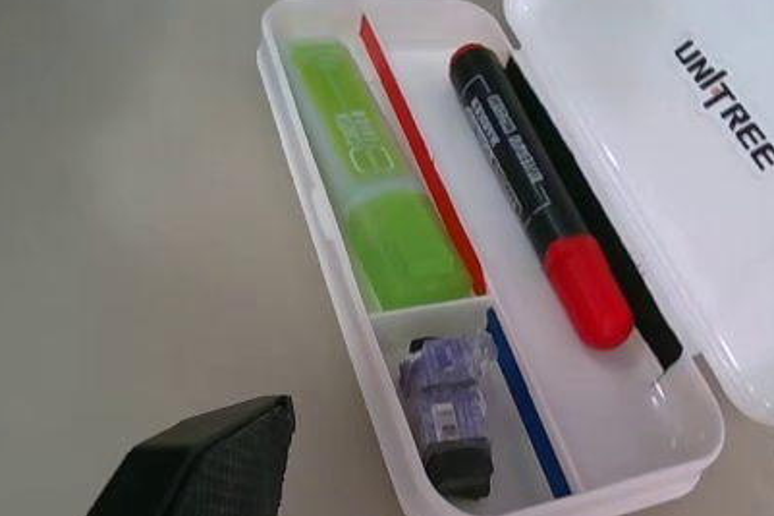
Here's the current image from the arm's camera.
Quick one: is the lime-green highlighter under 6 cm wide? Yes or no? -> yes
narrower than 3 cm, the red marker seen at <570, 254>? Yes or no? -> yes
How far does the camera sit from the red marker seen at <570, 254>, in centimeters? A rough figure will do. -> 23
